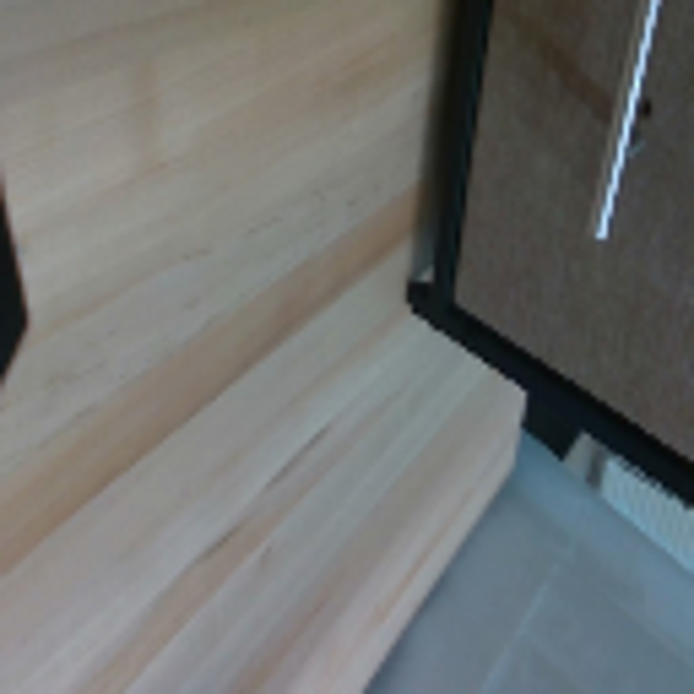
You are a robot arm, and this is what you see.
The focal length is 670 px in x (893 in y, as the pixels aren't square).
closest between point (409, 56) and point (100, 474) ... point (100, 474)
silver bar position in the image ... (626, 132)
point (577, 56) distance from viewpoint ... 14.8 inches
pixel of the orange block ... not visible
